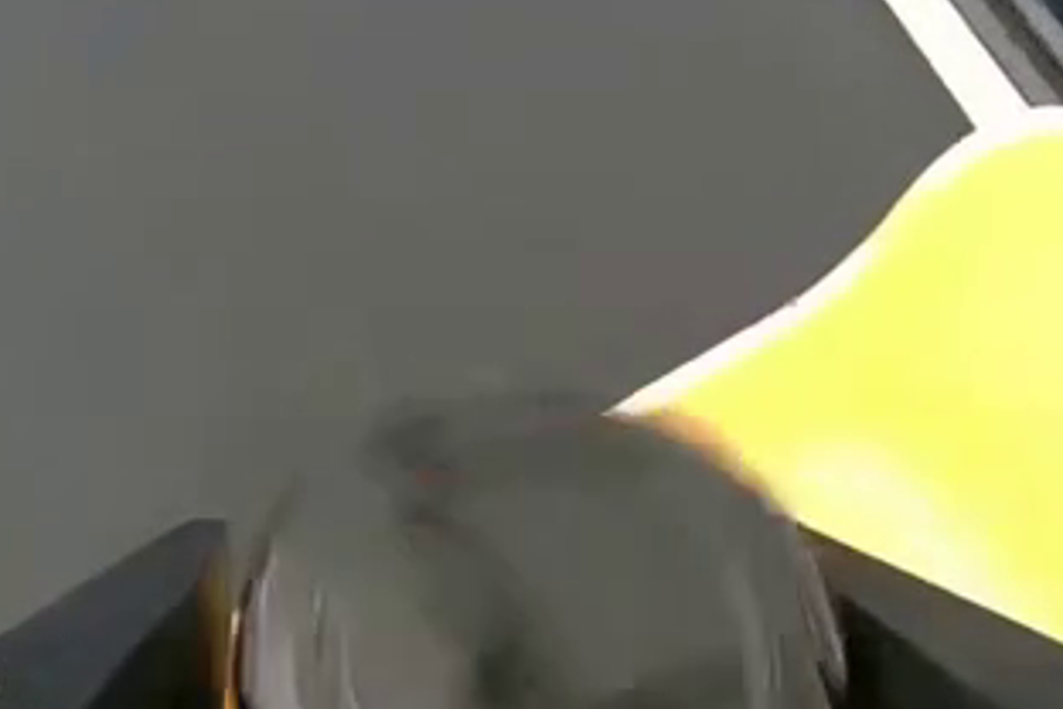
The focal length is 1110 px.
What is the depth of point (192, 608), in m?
0.092
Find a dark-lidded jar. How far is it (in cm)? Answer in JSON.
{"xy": [529, 680], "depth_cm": 8.0}
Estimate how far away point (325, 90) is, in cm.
22.2
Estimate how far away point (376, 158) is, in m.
0.218
